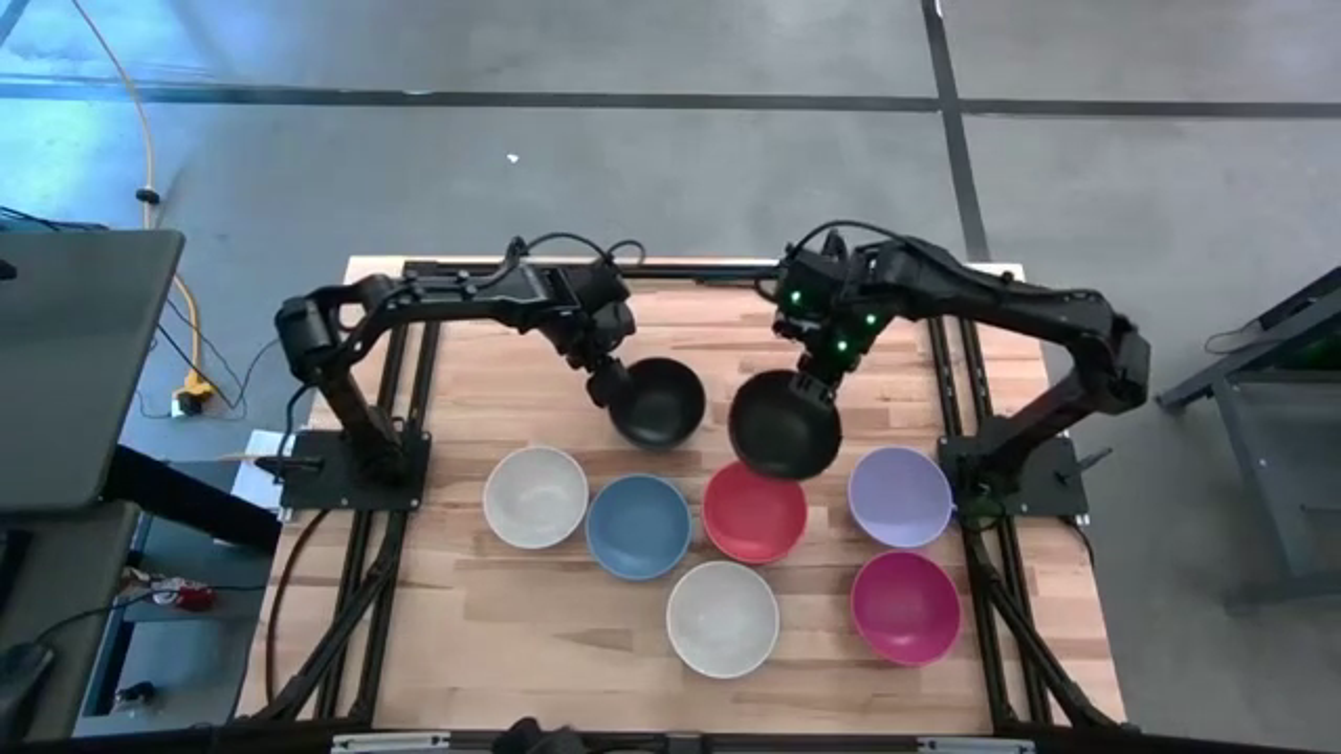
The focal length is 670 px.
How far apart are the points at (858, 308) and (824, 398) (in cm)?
12.9
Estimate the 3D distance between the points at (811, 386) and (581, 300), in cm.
31.8
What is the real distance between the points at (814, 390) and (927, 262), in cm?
19.1
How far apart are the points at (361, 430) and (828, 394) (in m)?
0.60
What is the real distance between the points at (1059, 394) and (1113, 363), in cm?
13.1
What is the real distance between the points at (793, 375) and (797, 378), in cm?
0.8
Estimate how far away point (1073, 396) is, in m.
0.72
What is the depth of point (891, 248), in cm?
66.8
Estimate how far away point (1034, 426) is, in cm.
81.1
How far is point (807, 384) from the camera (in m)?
0.77
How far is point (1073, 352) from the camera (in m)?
0.65
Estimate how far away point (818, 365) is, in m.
0.81
